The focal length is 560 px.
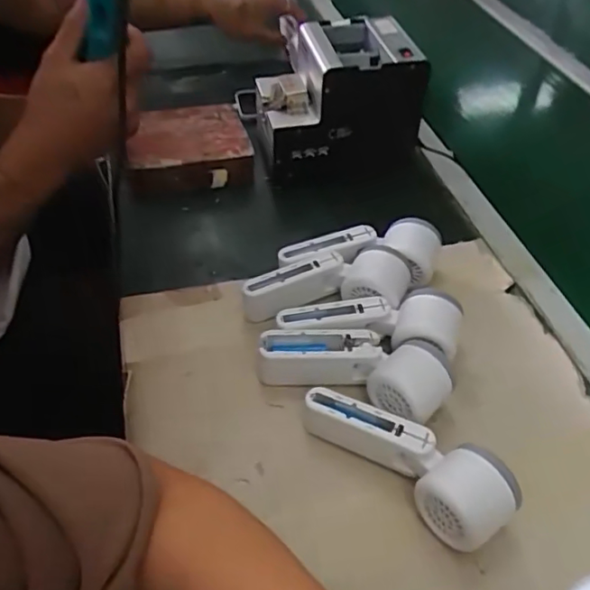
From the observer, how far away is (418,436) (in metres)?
0.420

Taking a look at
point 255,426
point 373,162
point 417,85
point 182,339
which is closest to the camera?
point 255,426

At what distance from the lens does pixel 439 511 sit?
396 mm

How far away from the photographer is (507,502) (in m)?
0.394

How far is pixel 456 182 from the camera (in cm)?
68.7

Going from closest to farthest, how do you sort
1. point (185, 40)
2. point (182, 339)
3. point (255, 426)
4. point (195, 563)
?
point (195, 563), point (255, 426), point (182, 339), point (185, 40)

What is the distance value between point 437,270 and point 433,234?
0.122 feet

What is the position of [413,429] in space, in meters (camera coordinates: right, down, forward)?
(0.089, 0.101, 0.424)

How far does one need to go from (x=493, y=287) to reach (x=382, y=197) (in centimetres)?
17.0

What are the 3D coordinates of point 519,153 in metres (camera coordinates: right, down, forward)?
(0.770, -0.485, 1.933)

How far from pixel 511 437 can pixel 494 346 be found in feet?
0.279

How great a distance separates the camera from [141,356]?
1.664 feet

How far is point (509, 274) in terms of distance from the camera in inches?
23.06

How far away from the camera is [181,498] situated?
34.5 centimetres

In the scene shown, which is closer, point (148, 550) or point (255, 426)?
point (148, 550)

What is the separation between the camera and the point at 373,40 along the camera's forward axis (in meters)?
0.636

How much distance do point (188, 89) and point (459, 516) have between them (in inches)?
26.43

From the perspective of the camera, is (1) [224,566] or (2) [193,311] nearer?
(1) [224,566]

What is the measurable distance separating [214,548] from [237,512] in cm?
2.6

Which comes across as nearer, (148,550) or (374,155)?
(148,550)

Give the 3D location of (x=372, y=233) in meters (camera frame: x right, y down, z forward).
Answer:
(0.077, -0.061, 0.560)

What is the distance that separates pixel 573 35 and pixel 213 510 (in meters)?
1.552

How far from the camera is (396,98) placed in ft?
1.991
